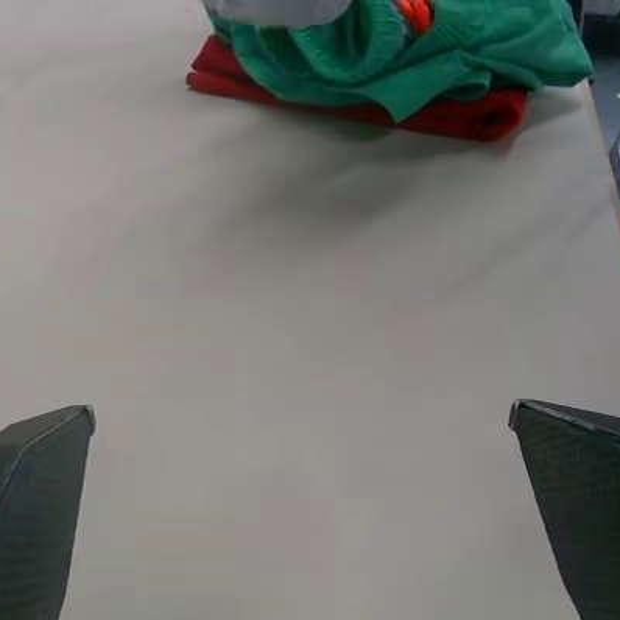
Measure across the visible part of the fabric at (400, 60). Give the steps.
Real size ≈ 21.5 cm
Opposite edges: (239, 60), (588, 60)
Size in the image = 588 - 239 = 349 px
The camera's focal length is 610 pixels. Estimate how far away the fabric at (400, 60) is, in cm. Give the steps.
Depth = focal length × real size / size in the image = 610 × 21.5 / 349 = 37.6 cm
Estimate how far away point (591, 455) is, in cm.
7.9
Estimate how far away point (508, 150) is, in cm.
38.1
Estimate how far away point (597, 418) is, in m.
0.084
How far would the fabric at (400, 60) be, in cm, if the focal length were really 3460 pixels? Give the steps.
Depth = focal length × real size / size in the image = 3460 × 21.5 / 349 = 213.2 cm
